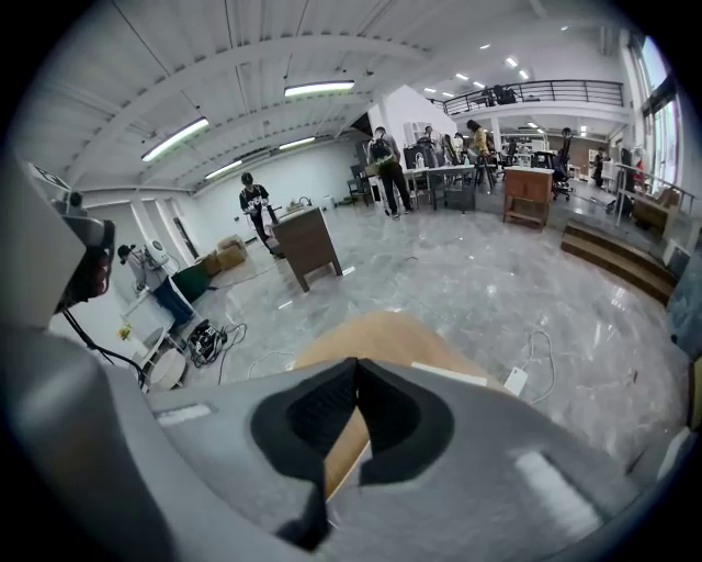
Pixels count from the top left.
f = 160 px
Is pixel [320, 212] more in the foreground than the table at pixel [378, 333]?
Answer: No
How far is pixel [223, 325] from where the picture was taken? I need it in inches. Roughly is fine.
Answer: I'd say 64 inches.
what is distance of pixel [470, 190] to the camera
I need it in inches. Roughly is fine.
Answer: 92 inches.
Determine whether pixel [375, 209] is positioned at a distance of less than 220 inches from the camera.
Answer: Yes
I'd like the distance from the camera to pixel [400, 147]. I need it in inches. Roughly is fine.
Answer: Somewhere near 138 inches.
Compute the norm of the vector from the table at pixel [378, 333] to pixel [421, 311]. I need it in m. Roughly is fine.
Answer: Just about 0.71 meters.
